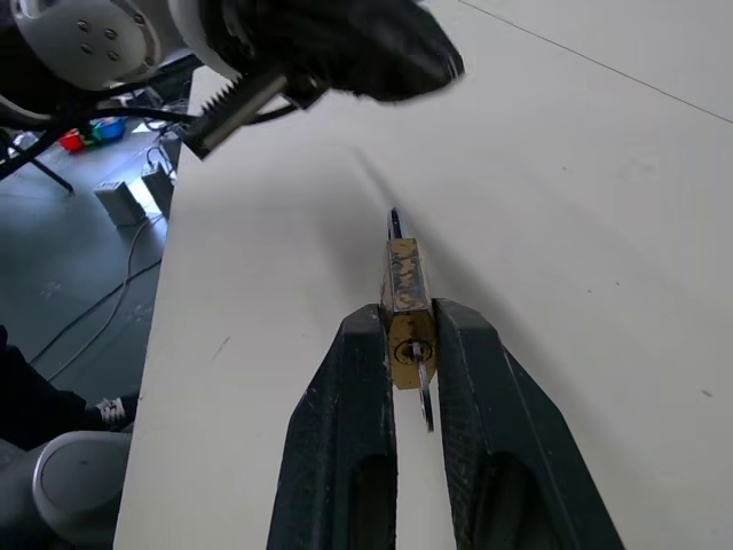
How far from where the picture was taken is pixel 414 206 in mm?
286

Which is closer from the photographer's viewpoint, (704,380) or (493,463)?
(493,463)

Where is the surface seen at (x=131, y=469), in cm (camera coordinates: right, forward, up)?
(-9.9, 19.1, -8.3)

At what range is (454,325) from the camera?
0.082 meters

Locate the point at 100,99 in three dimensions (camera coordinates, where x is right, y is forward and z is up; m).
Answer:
(-0.137, 0.233, 0.092)

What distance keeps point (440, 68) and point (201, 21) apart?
0.094m

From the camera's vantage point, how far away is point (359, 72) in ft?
0.440

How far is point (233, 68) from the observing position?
16.2 cm

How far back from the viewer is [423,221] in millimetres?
274

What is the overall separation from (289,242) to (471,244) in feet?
0.366

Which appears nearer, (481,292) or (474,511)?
(474,511)

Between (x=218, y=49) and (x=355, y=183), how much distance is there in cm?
16.6

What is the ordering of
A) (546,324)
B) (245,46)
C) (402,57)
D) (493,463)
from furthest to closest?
(546,324)
(245,46)
(402,57)
(493,463)

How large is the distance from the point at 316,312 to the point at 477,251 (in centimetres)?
9.3

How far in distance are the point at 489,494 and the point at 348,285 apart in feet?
0.608

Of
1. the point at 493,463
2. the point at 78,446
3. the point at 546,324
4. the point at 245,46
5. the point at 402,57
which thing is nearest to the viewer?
the point at 493,463

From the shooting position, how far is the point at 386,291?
0.103m

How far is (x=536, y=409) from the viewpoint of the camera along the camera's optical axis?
0.215 feet

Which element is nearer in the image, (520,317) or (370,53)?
(370,53)

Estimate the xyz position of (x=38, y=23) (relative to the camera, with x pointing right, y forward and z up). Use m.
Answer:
(-0.143, 0.197, 0.111)

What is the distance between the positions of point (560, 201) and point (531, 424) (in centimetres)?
23.1

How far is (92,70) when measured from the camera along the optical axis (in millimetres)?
212

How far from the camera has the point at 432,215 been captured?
276mm
